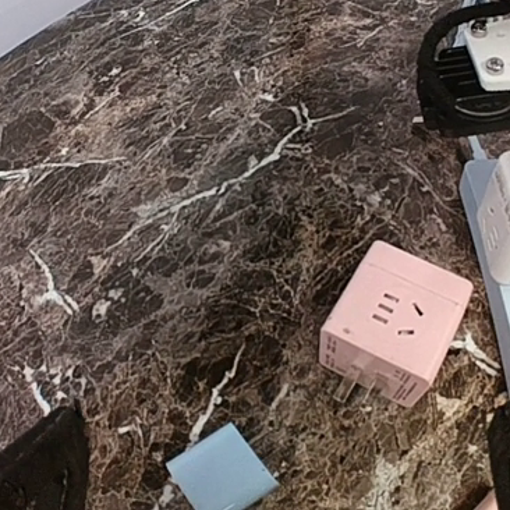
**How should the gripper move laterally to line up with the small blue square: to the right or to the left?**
left

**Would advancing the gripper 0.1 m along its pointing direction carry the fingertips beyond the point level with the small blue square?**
yes

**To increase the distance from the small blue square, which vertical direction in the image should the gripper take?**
up

